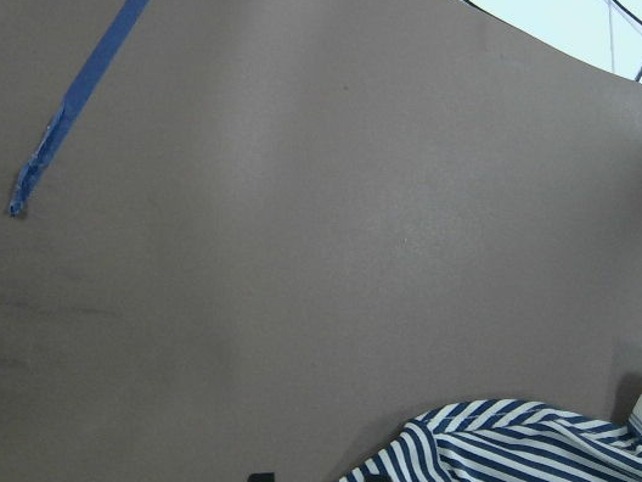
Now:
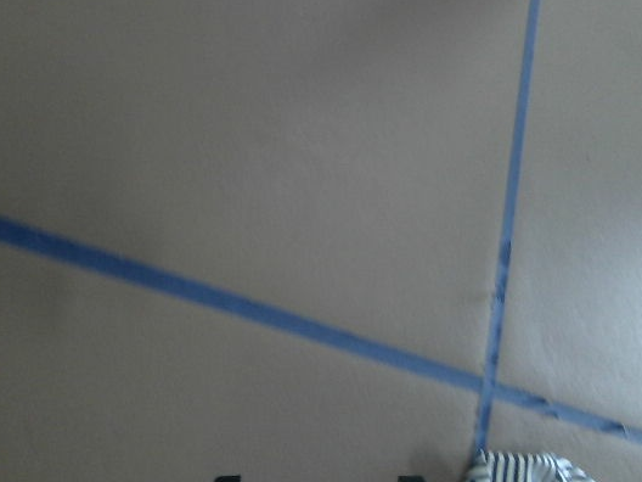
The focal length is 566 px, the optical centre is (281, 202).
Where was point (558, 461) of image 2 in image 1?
out of view
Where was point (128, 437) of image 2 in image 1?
out of view
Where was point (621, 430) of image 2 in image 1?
out of view
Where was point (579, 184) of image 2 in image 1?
out of view
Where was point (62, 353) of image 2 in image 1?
out of view
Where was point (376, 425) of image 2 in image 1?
out of view
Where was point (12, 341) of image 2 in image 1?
out of view
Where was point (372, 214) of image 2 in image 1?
out of view
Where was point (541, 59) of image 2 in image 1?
out of view
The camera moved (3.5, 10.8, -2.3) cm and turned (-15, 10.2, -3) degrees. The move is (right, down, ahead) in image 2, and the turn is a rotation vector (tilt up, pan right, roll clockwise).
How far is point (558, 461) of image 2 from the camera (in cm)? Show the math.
Same point in image 1: out of view, so can't triangulate
Depth by eye: about 33.3 cm
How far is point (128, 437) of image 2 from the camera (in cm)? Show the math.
Same point in image 1: out of view, so can't triangulate
Depth by eye: about 23.0 cm
